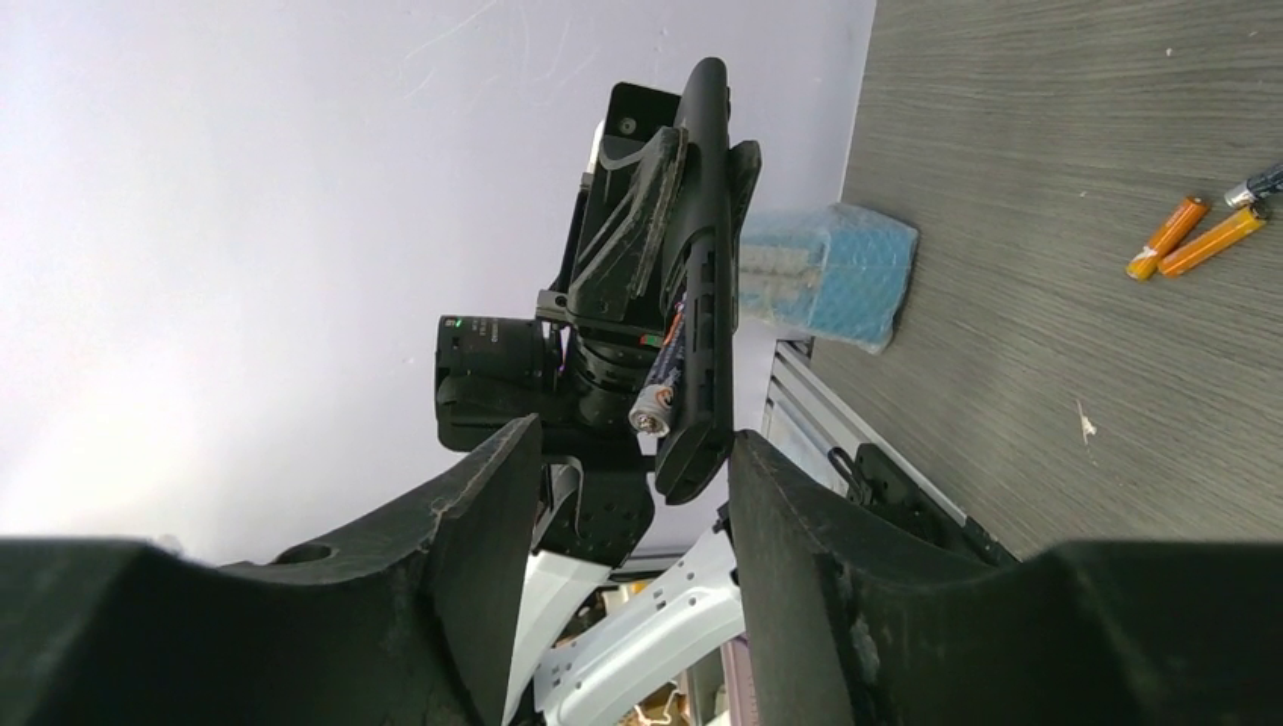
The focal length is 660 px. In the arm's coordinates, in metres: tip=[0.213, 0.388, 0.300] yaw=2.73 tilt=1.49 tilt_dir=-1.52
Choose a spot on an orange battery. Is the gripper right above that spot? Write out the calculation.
Orange battery: at (1182, 220)
Going straight down, the gripper lands at: (652, 439)
Offset right in the image: about -0.076 m, after correcting for the viewing angle (in raw pixels, the point is right of the landing spot)
Offset up in the image: about 0.113 m
Image right, in the arm's axes = (cos(yaw), sin(yaw)) = (cos(2.73), sin(2.73)) = (-0.916, 0.400)
Image up, in the arm's axes = (-sin(yaw), cos(yaw)) = (-0.400, -0.916)
Move = offset right * image right + offset up * image up = -0.076 * (-0.916, 0.400) + 0.113 * (-0.400, -0.916) = (0.024, -0.134) m
Goal = tip + move = (0.213, 0.388) + (0.024, -0.134) = (0.237, 0.254) m
Length of the move = sqrt(0.024^2 + (-0.134)^2) = 0.136 m
Lined up (within 0.02 m)? 0.136 >= 0.02, so no
